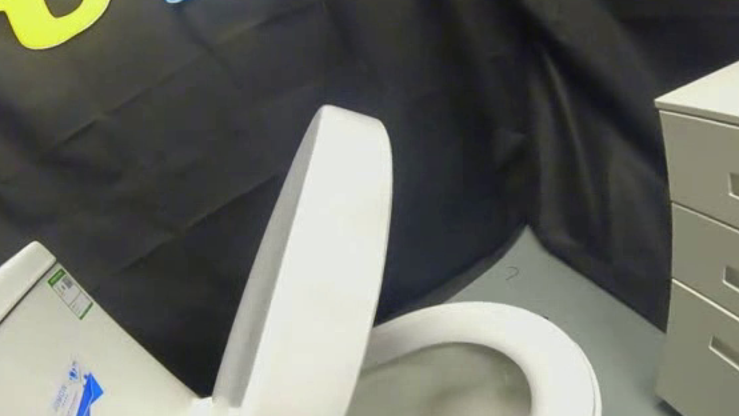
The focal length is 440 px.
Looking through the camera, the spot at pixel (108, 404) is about 14.3 in away.
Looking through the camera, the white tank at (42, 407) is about 10.9 in away.
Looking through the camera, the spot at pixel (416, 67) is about 45.8 in away.
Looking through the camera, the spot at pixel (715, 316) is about 16.0 in away.
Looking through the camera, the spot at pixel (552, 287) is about 40.5 in away.
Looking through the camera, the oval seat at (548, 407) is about 12.5 in away.
